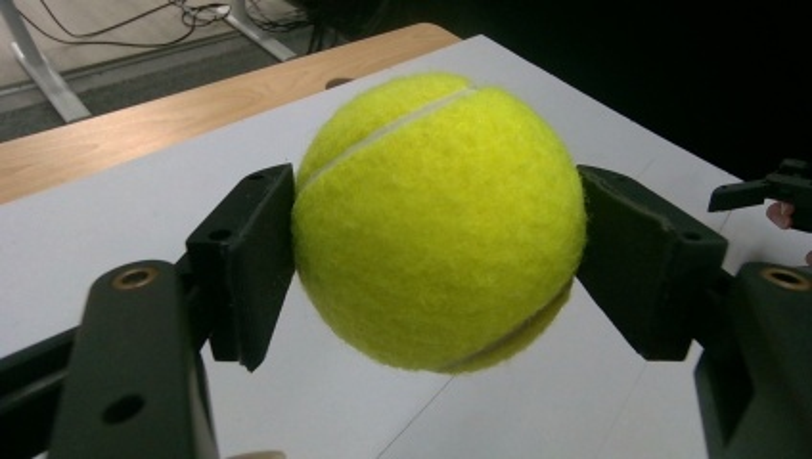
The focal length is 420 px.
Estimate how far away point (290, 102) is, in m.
0.469
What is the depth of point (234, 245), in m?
0.074
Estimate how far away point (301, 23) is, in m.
2.007
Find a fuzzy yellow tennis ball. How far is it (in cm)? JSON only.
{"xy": [441, 220], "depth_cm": 7.8}
